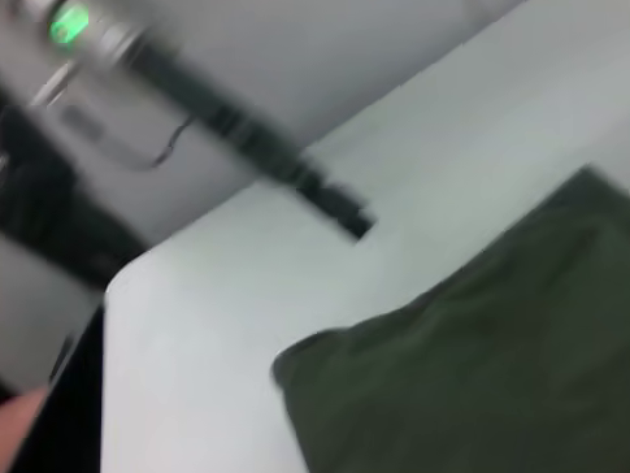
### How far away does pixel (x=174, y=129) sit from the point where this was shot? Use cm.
Approximately 73.1 centimeters.

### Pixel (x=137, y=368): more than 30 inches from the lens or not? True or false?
false

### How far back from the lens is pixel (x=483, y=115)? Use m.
Depth: 0.604 meters.

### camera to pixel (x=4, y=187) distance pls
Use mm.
It's 1504 millimeters away.

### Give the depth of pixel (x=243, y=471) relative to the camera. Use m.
0.430 meters, roughly.

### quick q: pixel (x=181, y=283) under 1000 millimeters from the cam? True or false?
true

